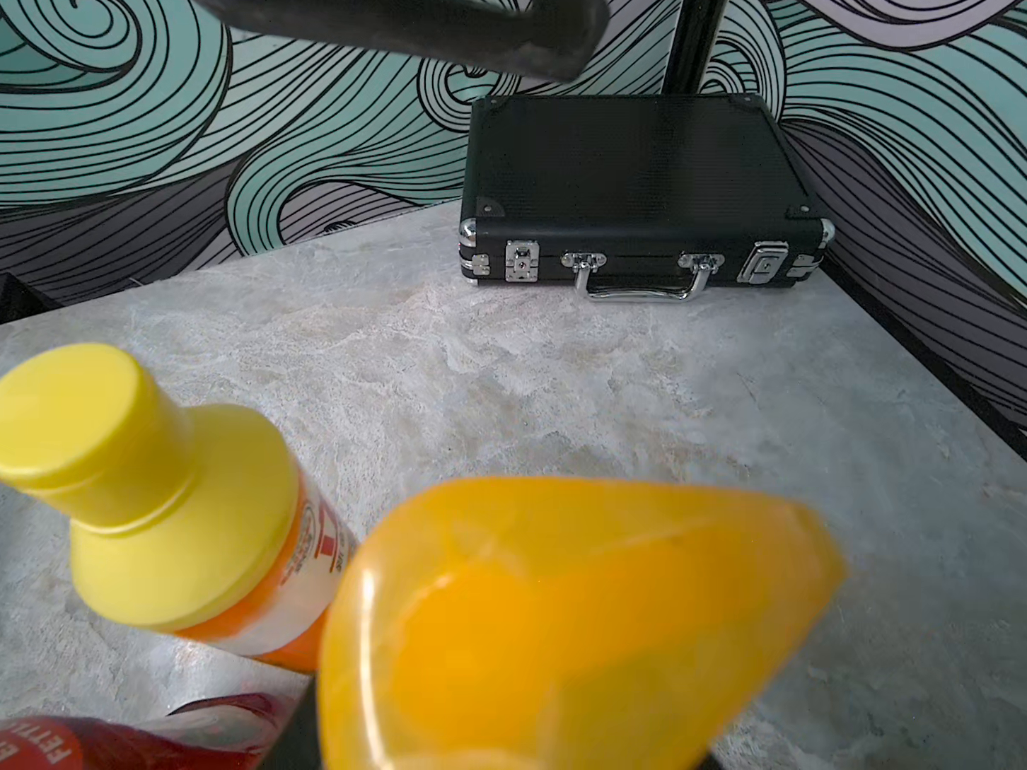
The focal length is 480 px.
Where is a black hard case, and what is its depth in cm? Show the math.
Position in the image: (640, 179)
Opposite edges: (464, 190), (811, 190)
Span in pixels = 811 − 464 = 347 px
Physical span ≈ 29.1 cm
Distance = focal length × physical span ÷ span in pixels = 480 × 29.1 ÷ 347 = 40.3 cm
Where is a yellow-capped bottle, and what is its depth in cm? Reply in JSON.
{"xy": [211, 544], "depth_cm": 10.7}
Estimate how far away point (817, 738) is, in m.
0.24
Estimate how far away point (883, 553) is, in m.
0.30
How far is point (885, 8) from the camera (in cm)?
37.2
